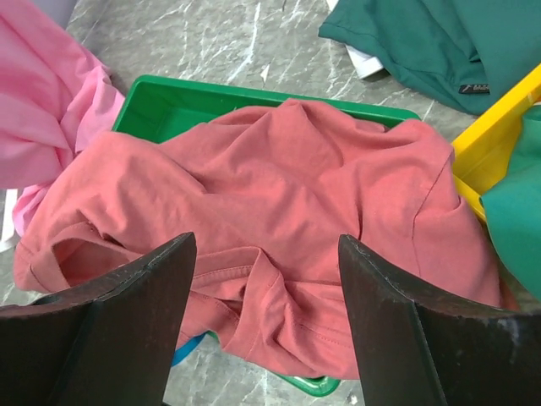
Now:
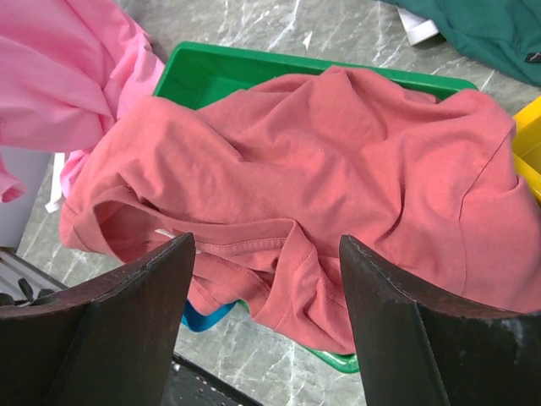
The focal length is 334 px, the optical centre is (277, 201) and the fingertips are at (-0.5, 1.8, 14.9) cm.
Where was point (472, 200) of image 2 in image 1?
[422, 219]
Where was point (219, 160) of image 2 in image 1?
[182, 192]
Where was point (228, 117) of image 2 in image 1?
[190, 151]
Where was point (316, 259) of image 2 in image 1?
[282, 284]
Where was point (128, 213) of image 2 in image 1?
[90, 250]
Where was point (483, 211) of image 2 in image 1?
[433, 229]
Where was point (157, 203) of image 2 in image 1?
[120, 238]
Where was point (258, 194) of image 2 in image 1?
[222, 224]
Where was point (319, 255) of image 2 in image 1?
[286, 280]
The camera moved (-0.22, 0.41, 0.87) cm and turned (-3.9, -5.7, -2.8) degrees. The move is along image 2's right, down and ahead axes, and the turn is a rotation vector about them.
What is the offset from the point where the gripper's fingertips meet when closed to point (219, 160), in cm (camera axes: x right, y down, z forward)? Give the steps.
Same point in image 1: (182, 192)
Lens distortion: small
Without the rotation = (182, 192) rotated by (3.9, 5.7, 2.8) degrees = (218, 166)
Shift in y = 166 - 160 = 6 px, too small to triangulate
Depth by eye ≈ 25.5 cm
Right of the camera = (x - centre x) · depth / focal length = (219 - 277) · 25.5 / 334 = -4.4 cm
Down from the camera = (y - centre y) · depth / focal length = (160 - 201) · 25.5 / 334 = -3.1 cm
From the fingertips = (right, down, depth) - fingertips = (-4.4, -3.1, 25.5) - (-0.5, 1.8, 14.9) = (-3.9, -4.9, 10.6) cm
Between the fingers? no
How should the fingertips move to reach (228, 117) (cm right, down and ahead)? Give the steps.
Same point in image 1: (190, 151)
Lens distortion: small
Without the rotation = (190, 151) rotated by (3.9, 5.7, 2.8) degrees = (227, 125)
Shift in y = 125 - 117 = 8 px, too small to triangulate
Depth by eye ≈ 26.6 cm
Right of the camera = (x - centre x) · depth / focal length = (228 - 277) · 26.6 / 334 = -3.9 cm
Down from the camera = (y - centre y) · depth / focal length = (117 - 201) · 26.6 / 334 = -6.7 cm
From the fingertips = (right, down, depth) - fingertips = (-3.9, -6.7, 26.6) - (-0.5, 1.8, 14.9) = (-3.4, -8.5, 11.7) cm
Between the fingers? no
